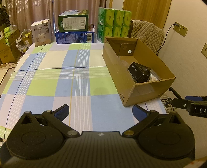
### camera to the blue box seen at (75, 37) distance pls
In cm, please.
59.7 centimetres

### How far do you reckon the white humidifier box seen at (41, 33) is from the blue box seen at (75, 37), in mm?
257 millimetres

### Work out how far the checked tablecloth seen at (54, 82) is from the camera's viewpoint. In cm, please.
39.2 centimetres

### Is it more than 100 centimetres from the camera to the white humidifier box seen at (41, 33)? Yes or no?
No

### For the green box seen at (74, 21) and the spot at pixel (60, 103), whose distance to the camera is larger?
The green box seen at (74, 21)

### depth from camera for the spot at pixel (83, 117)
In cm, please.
30.2 centimetres

